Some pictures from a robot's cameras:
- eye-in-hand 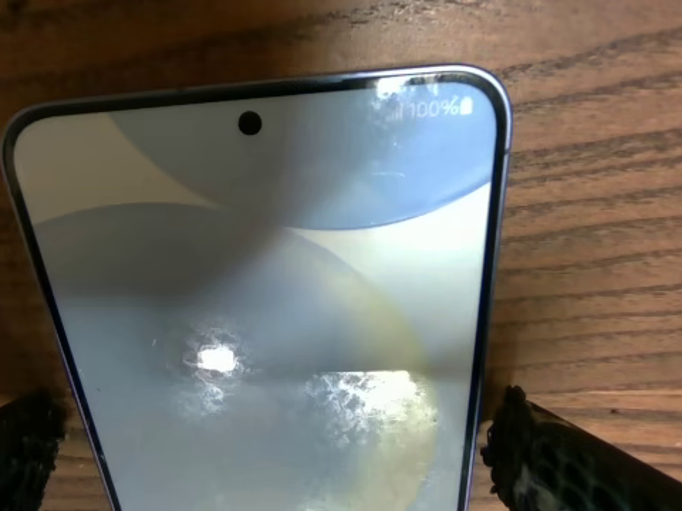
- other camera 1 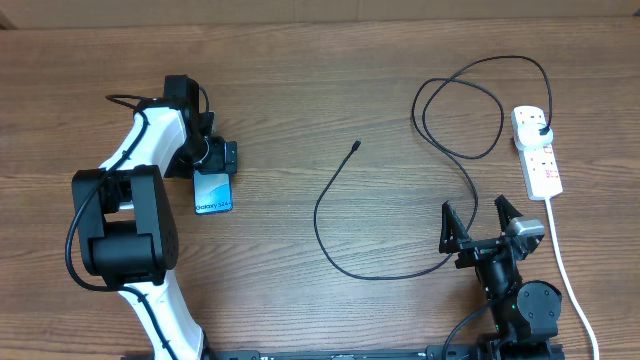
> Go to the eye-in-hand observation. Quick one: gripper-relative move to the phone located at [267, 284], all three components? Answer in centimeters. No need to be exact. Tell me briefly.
0 centimetres to the left, 3 centimetres up and 0 centimetres back, gripper frame.
